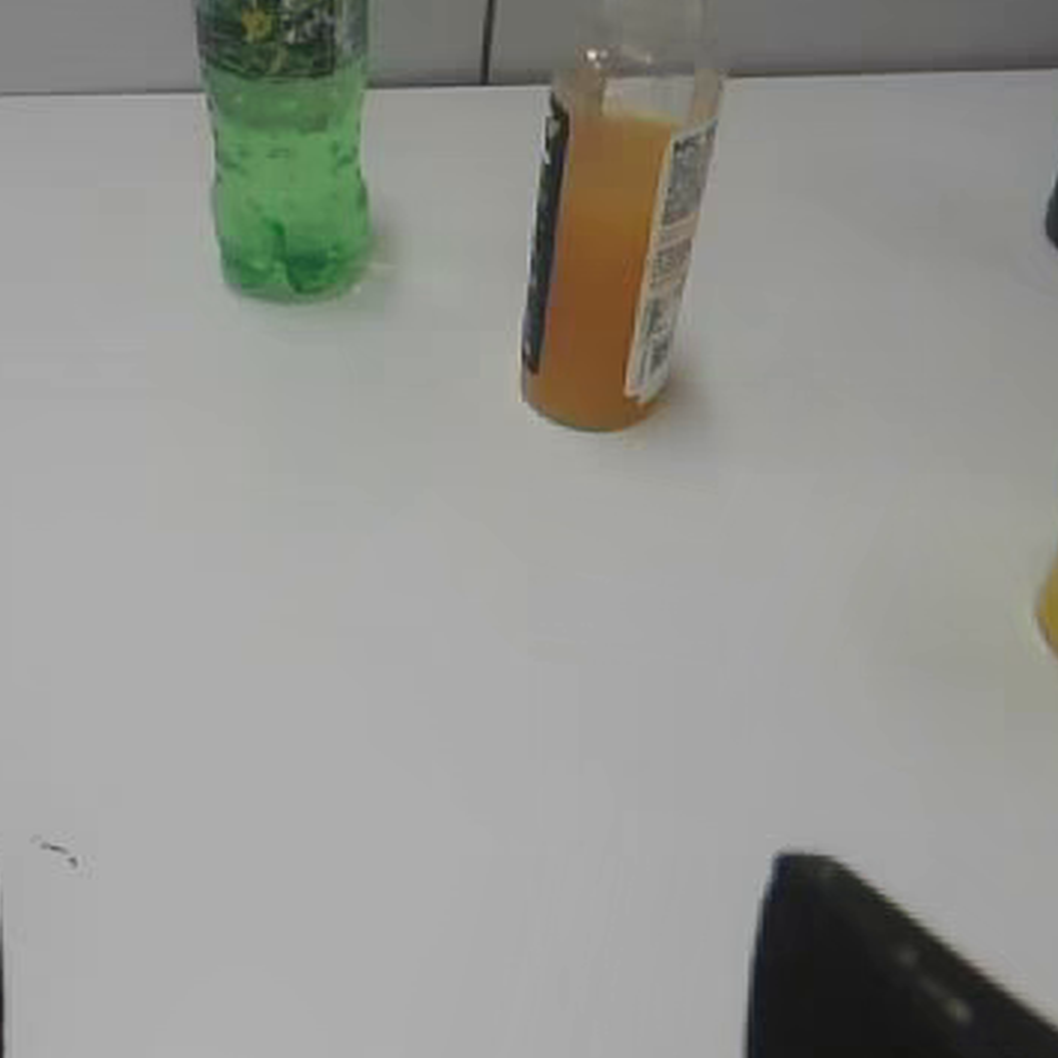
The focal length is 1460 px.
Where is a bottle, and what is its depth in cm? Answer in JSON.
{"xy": [639, 102], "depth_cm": 42.9}
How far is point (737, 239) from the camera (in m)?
0.590
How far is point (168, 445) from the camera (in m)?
0.497
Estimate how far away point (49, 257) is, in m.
0.568
